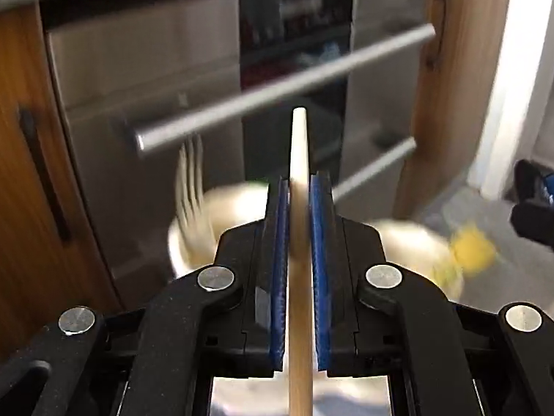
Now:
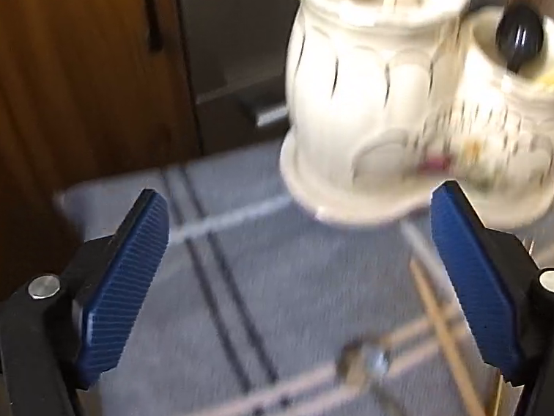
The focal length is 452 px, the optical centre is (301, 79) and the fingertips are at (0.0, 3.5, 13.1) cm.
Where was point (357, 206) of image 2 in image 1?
[259, 403]
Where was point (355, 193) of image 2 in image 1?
[256, 392]
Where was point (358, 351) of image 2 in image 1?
out of view
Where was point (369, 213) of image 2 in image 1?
[271, 408]
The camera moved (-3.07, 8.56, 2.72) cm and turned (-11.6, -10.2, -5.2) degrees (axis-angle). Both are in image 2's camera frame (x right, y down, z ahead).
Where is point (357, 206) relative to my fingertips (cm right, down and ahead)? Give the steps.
In image 1: (259, 403)
Lens distortion: too large to triangulate
Depth by eye ≈ 25.7 cm
Right of the camera ≈ 3.3 cm
Down from the camera ≈ 7.5 cm
Offset = (right, down, depth) - fingertips = (3.3, 7.5, 25.7) - (0.0, 3.5, 13.1) = (3.3, 4.0, 12.6) cm
Would the fingertips close on that exact spot? no
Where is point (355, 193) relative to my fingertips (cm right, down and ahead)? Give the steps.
In image 1: (256, 392)
Lens distortion: too large to triangulate
Depth by eye ≈ 25.2 cm
Right of the camera ≈ 3.1 cm
Down from the camera ≈ 6.5 cm
Offset = (right, down, depth) - fingertips = (3.1, 6.5, 25.2) - (0.0, 3.5, 13.1) = (3.1, 3.0, 12.1) cm
Would the fingertips close on that exact spot? no
